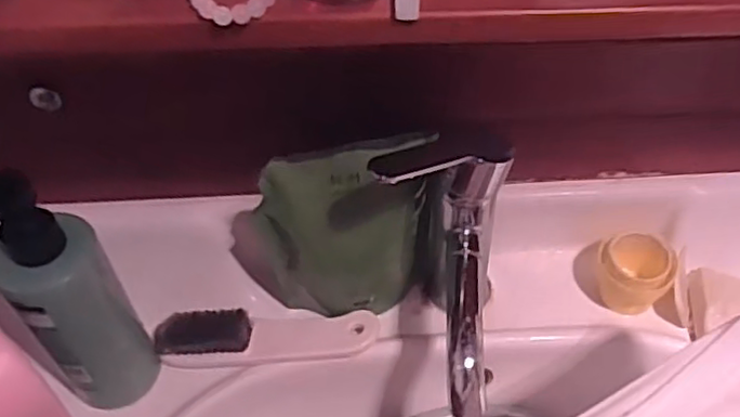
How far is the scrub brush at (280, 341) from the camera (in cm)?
54.6
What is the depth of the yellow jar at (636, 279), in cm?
56.5
